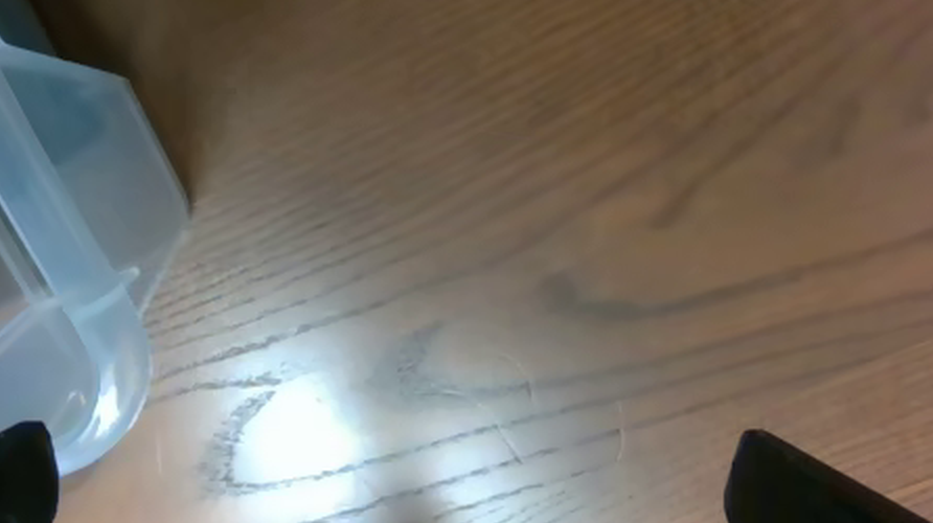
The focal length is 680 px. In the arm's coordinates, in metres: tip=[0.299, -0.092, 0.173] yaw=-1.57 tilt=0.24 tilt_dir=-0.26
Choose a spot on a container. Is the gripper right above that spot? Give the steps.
Container: pixel (88, 149)
Where the gripper would land: (365, 228)
Error right in the picture ≈ -0.104 m
Error up in the picture ≈ 0.033 m
Picture right, in the arm's axes = (cos(yaw), sin(yaw)) = (cos(-1.57), sin(-1.57)) = (0.001, -1.000)
Picture up, in the arm's axes = (-sin(yaw), cos(yaw)) = (1.000, 0.001)
Move = error right × picture right + error up × picture up = -0.104 × (0.001, -1.000) + 0.033 × (1.000, 0.001) = (0.033, 0.104) m
New position = tip + move = (0.299, -0.092) + (0.033, 0.104) = (0.332, 0.012) m
Distance to move = √(0.033² + 0.104²) = 0.109 m
Lined up (within 0.02 m)? 0.109 ≥ 0.02, so no
